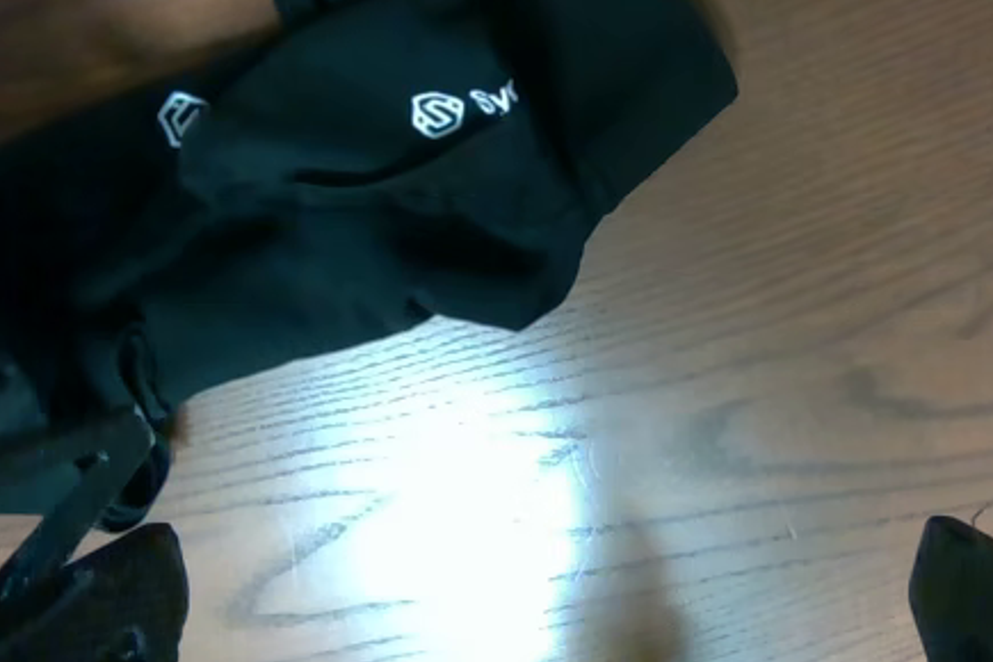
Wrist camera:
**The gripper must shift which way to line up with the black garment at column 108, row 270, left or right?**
To center on the black garment, the arm must translate left.

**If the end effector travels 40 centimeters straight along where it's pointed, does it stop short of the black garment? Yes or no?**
No.

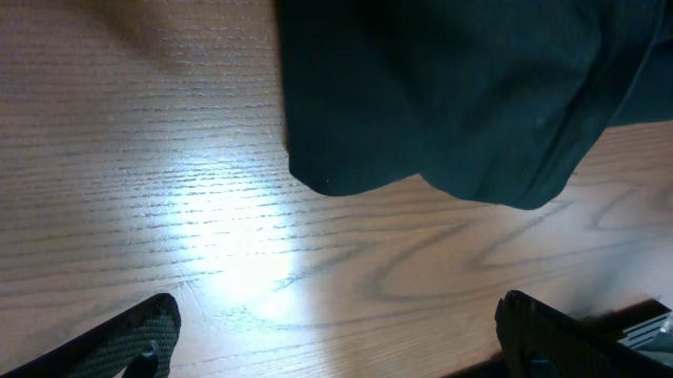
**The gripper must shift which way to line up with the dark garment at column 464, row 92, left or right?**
To center on the dark garment at column 464, row 92, the arm must translate right.

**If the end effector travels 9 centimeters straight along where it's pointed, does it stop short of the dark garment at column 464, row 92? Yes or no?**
Yes.

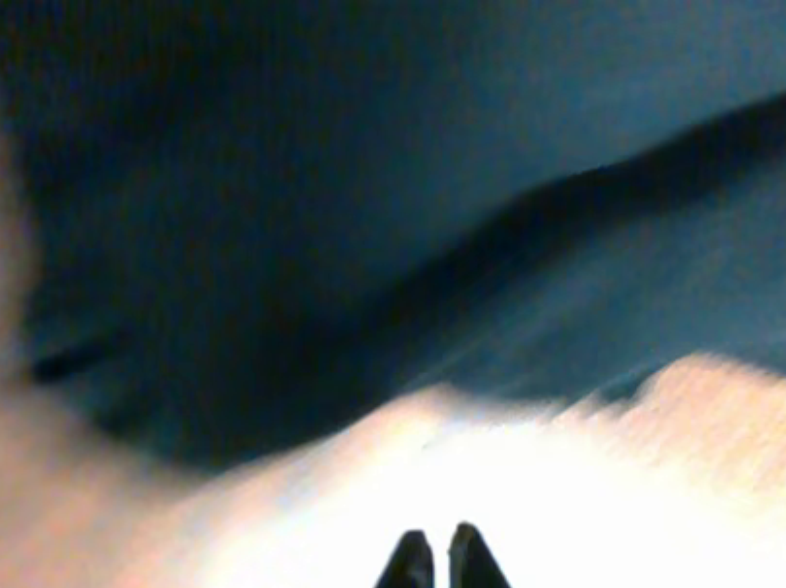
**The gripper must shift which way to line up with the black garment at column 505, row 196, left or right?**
To center on the black garment at column 505, row 196, the arm must translate right.

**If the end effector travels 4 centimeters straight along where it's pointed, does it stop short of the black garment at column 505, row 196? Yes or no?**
Yes.

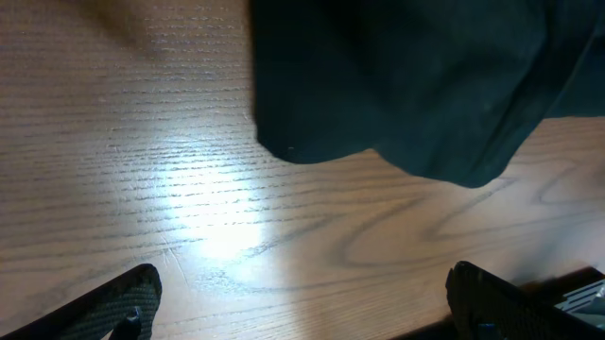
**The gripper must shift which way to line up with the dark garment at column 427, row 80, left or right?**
To center on the dark garment, the arm must translate right.

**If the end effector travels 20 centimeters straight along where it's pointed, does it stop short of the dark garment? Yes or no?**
No.

